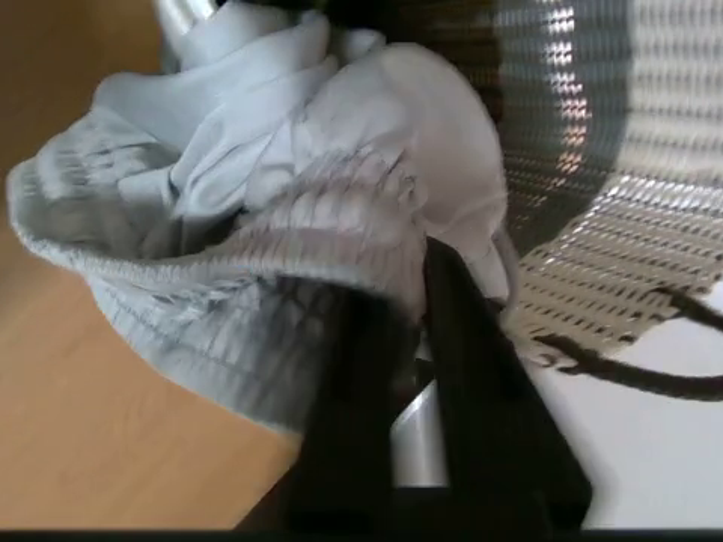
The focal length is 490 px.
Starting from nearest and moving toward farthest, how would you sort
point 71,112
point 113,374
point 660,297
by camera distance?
point 660,297, point 71,112, point 113,374

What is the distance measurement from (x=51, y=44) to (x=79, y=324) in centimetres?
29.6

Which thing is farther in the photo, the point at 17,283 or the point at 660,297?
the point at 17,283

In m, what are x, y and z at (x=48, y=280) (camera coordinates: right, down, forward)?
(-0.338, 0.011, 0.530)

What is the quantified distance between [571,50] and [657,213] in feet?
0.631

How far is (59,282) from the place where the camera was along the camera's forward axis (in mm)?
534

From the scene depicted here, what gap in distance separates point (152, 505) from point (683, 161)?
0.802m

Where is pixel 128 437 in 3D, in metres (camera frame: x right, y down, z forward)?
(-0.307, 0.220, 0.646)

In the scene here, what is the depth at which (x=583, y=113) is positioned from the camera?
0.543 metres

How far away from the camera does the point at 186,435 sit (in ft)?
2.252

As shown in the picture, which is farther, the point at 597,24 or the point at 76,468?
the point at 76,468

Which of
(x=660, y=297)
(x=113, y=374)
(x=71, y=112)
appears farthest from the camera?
(x=113, y=374)

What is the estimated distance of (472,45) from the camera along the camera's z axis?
1.818 feet

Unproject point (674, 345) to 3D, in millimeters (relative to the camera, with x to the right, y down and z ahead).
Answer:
(441, 105, 671)

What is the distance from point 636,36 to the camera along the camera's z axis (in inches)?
17.92

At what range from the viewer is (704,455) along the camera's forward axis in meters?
0.571

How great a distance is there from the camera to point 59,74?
1.533 feet

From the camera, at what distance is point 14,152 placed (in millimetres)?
473

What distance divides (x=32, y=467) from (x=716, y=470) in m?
0.820

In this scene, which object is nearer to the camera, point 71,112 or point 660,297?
point 660,297

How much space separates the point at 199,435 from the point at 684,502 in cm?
62.5

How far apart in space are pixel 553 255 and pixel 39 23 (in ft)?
1.726

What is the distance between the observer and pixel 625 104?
1.664 ft
